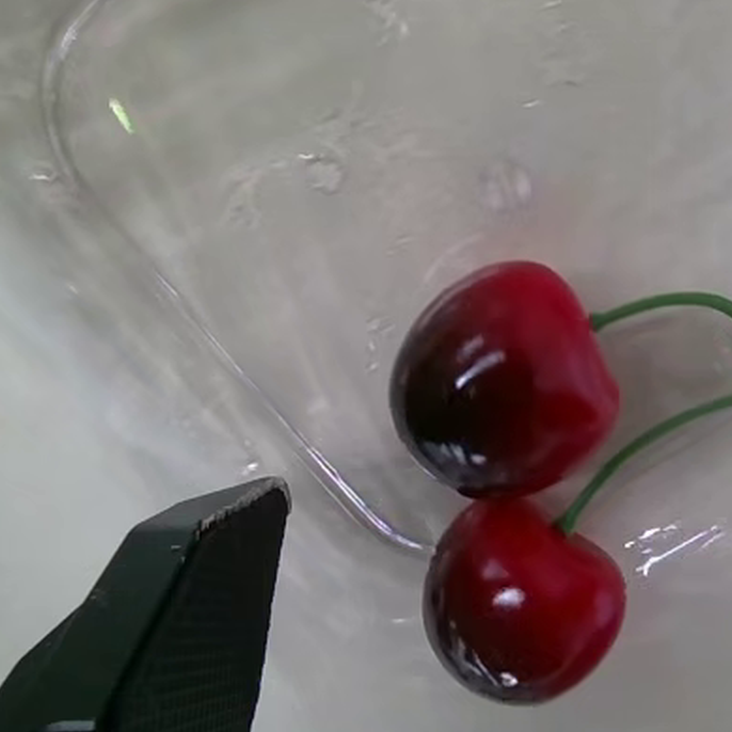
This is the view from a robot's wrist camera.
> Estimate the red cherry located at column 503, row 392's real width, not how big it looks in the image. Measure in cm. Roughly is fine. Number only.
3
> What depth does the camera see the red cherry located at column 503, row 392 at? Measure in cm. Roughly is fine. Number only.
10
